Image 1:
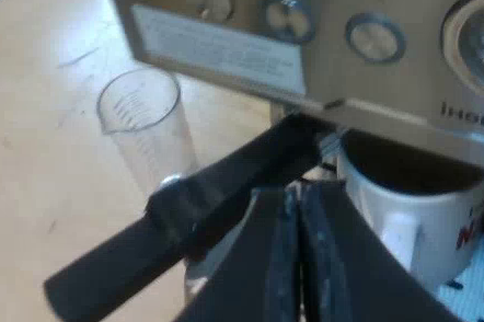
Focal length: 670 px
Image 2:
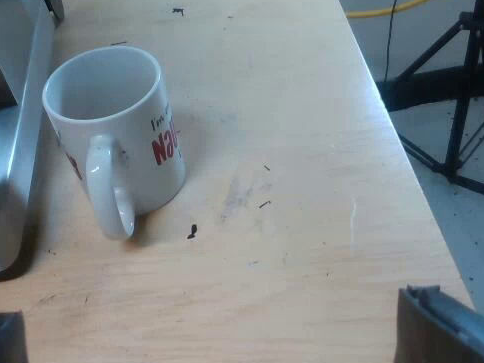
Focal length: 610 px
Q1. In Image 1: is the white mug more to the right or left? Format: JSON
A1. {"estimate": "right"}

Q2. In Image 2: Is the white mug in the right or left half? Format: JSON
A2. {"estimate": "left"}

